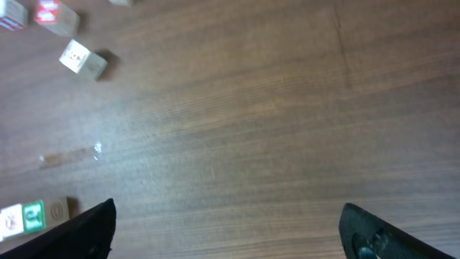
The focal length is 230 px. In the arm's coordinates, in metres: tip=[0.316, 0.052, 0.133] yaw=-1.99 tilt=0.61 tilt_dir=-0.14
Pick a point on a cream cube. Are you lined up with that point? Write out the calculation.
Cream cube: pixel (13, 11)
Spot straight below the gripper: (255, 186)
Gap right in the image ≈ -0.331 m
Gap up in the image ≈ 0.226 m
Image right, in the arm's axes = (cos(yaw), sin(yaw)) = (cos(-1.99), sin(-1.99)) = (-0.407, -0.913)
Image up, in the arm's axes = (-sin(yaw), cos(yaw)) = (0.913, -0.407)
Move = gap right × image right + gap up × image up = -0.331 × (-0.407, -0.913) + 0.226 × (0.913, -0.407) = (0.341, 0.210) m
Target = tip + move = (0.316, 0.052) + (0.341, 0.210) = (0.657, 0.262) m
Length of the move = √(0.341² + 0.210²) = 0.400 m
Lined up (within 0.02 m)? 0.400 ≥ 0.02, so no
